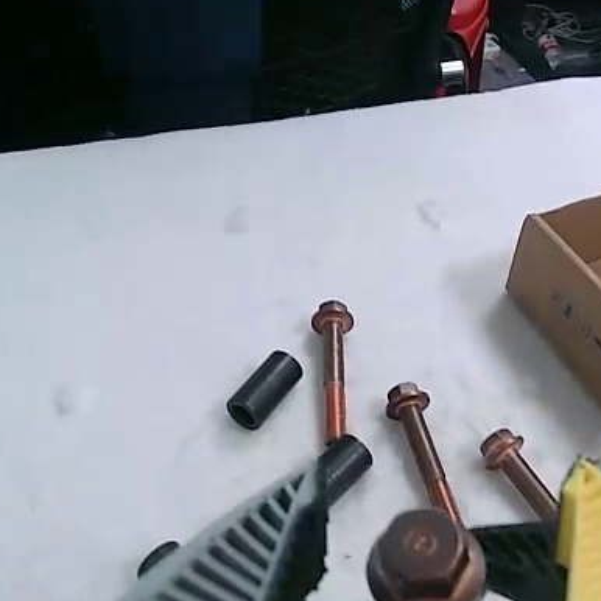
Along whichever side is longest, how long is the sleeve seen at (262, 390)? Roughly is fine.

4 cm

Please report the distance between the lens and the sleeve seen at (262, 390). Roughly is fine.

30 cm

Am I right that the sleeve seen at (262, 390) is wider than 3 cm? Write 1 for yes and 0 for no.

0

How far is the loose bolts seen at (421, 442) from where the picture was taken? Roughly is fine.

30 cm

